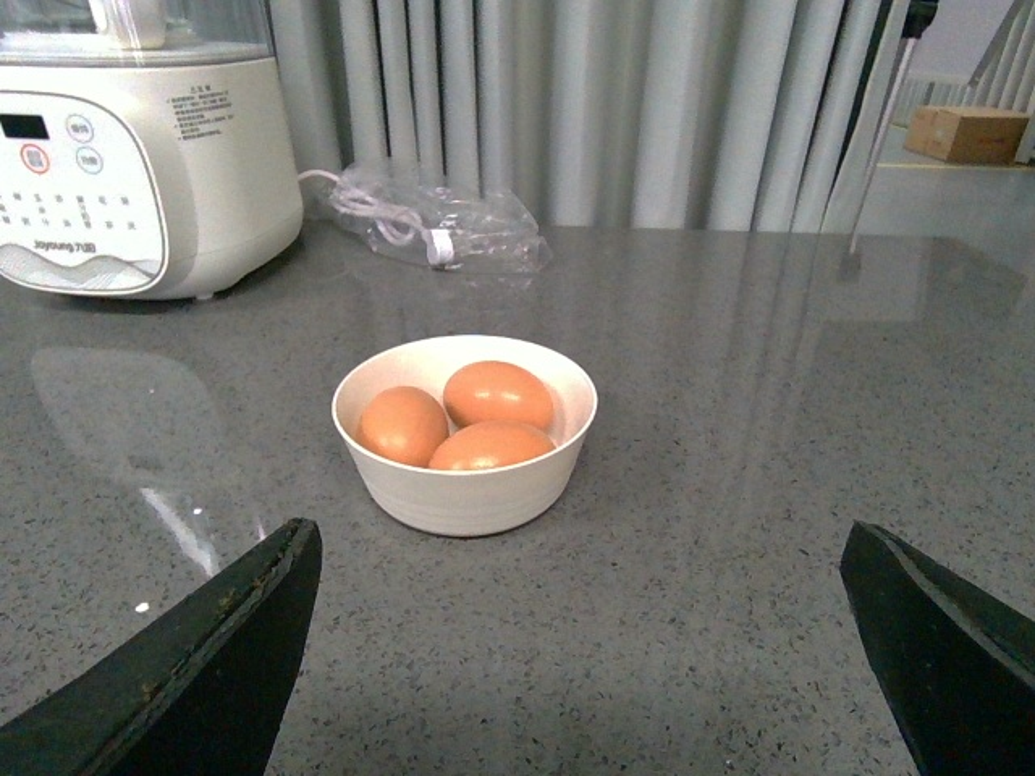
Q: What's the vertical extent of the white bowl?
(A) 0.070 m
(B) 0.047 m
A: B
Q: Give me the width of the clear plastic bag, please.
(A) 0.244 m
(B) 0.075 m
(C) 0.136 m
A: B
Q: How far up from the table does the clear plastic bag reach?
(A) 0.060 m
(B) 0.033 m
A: A
